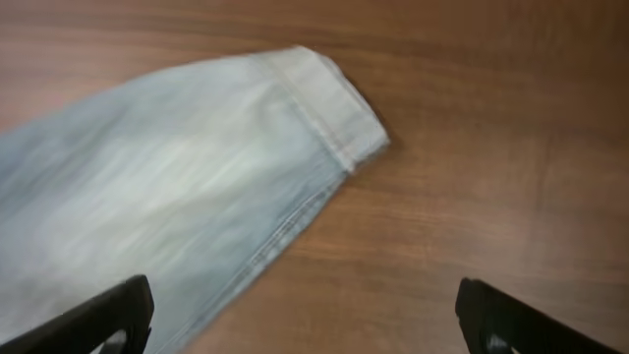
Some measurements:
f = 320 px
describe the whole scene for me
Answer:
A faded light blue piece of denim with a stitched hem comes in from the left and lies on a brown wood-grain surface. The right side of the surface is bare. Two black gripper fingers poke in at the bottom, and the image is a bit blurry.
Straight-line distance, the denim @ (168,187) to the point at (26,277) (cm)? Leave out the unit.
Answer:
11.8
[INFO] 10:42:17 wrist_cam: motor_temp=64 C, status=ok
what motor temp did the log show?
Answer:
64 C
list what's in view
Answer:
A piece of light blue denim on a brown wooden surface, with two dark gripper fingers at the bottom edge.
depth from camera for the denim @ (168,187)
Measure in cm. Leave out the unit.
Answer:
22.4
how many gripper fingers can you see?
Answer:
two
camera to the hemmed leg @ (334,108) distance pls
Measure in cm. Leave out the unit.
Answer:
22.4
